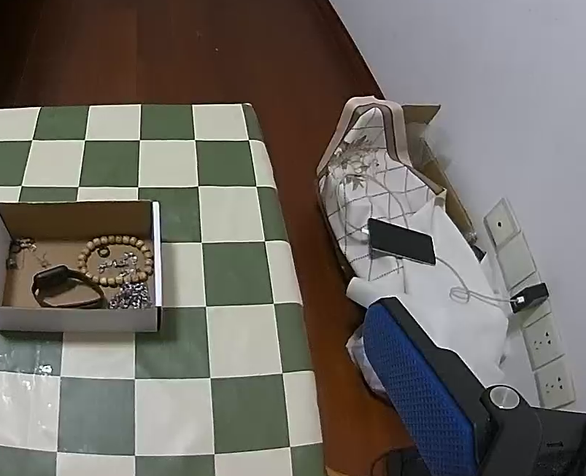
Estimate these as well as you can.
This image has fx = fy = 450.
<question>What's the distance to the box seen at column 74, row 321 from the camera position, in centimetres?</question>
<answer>39.1 centimetres</answer>
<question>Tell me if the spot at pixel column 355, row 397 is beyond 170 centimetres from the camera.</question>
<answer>No</answer>
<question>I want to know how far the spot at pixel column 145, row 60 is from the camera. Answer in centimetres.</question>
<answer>128.9 centimetres</answer>
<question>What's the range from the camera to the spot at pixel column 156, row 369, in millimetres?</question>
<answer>429 millimetres</answer>
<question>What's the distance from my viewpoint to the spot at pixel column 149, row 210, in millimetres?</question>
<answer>457 millimetres</answer>
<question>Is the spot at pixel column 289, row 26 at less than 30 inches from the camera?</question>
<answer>No</answer>
